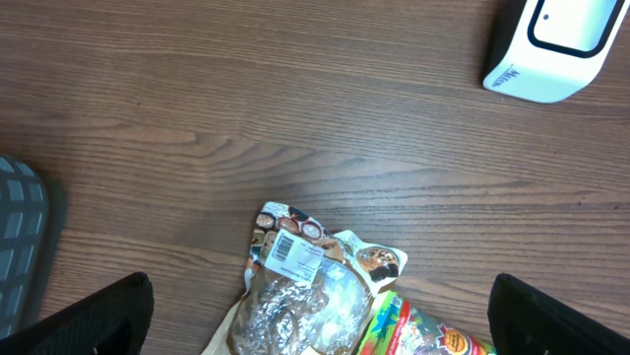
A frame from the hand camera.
- What would you say the width of the white barcode sticker is?
(a) 1.4cm
(b) 2.1cm
(c) 3.2cm
(d) 4.7cm
- d
- So how far is the white barcode sticker @ (293,259) from the snack pouch @ (322,275)?
(a) 2.0cm
(b) 1.3cm
(c) 3.1cm
(d) 4.8cm
- c
